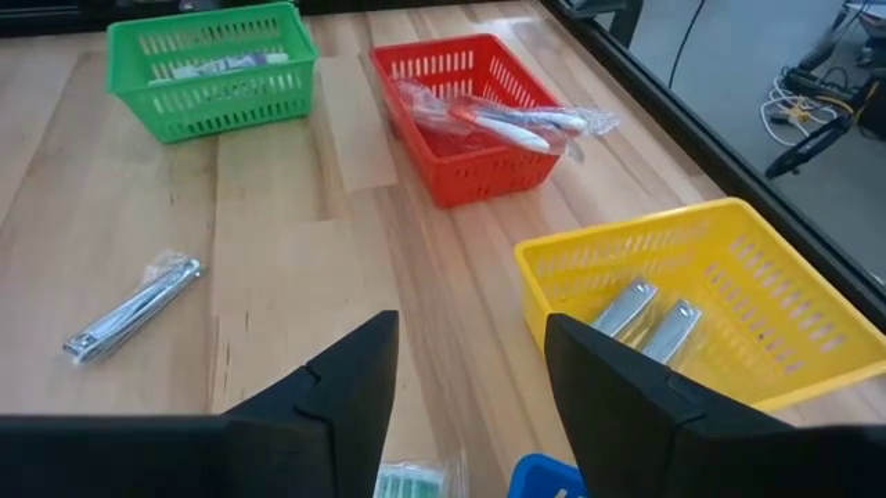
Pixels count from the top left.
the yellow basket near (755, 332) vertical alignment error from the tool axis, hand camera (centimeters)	down 8.1
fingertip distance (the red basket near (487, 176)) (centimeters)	21.6
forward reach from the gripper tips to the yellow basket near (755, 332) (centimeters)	13.4
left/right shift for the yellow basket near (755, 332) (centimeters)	right 17.5
